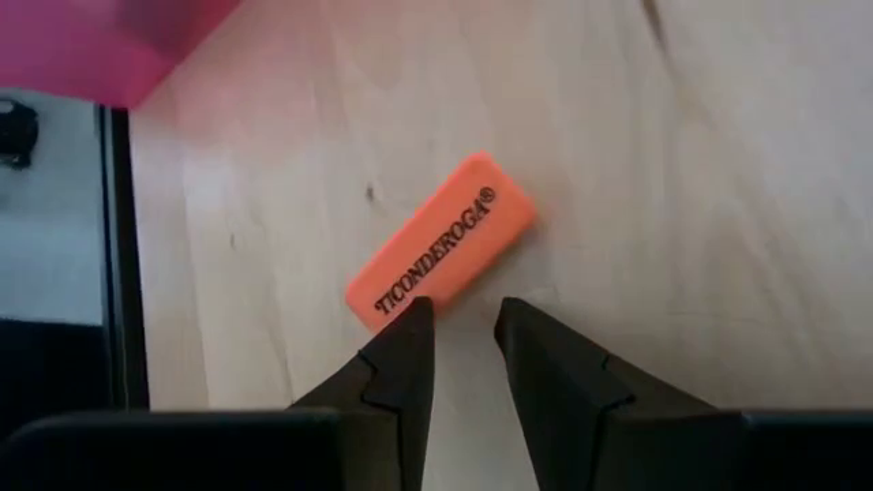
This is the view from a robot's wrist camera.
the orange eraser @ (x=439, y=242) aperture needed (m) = 0.019
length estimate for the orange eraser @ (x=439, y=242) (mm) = 46
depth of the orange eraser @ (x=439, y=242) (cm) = 9.4
